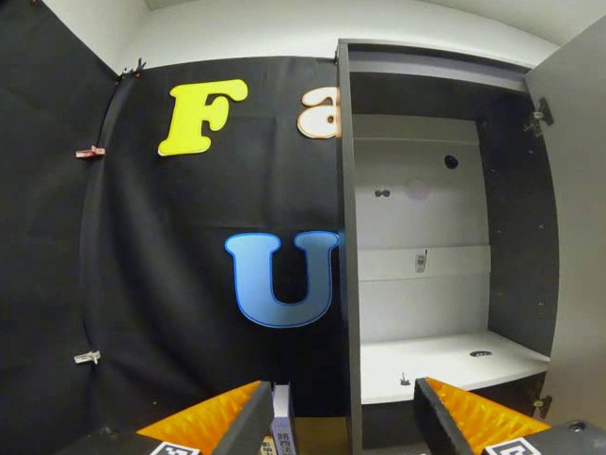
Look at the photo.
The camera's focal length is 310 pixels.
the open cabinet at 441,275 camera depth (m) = 0.653
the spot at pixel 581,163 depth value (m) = 0.306
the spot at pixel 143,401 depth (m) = 0.765
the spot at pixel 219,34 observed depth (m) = 0.976
